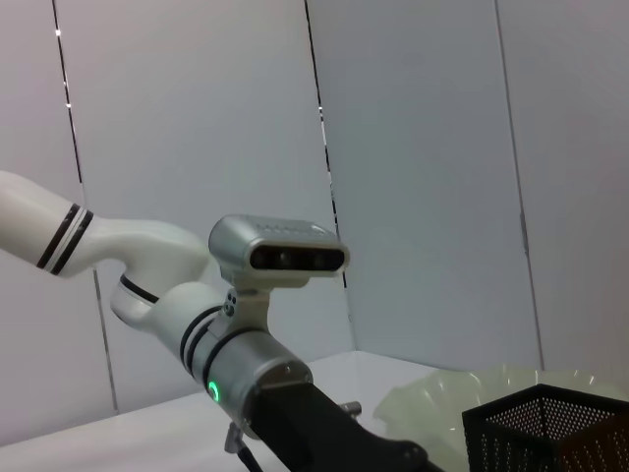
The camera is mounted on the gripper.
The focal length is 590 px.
Of the spot at pixel x=81, y=407 and the spot at pixel x=306, y=127, the one in front from the camera's view is the spot at pixel x=81, y=407.
Of the spot at pixel x=155, y=438 and the spot at pixel x=378, y=99, the one in front from the camera's view is the spot at pixel x=155, y=438.
Of the spot at pixel x=470, y=312 and the spot at pixel x=291, y=143, the one in front from the camera's view is the spot at pixel x=470, y=312.
Looking through the camera, the spot at pixel x=605, y=33 is about 59.1 cm away.
From the spot at pixel x=306, y=127 to the spot at pixel x=605, y=33 it is 54.3 cm.
